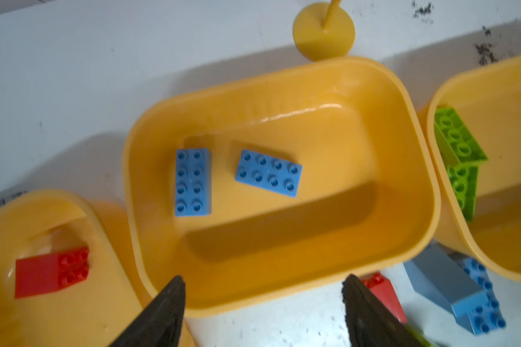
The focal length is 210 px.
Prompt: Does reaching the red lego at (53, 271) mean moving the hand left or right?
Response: left

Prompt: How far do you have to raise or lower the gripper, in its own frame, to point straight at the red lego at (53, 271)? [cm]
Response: down by 7.6 cm

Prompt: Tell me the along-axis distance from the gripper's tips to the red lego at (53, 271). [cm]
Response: about 6.9 cm

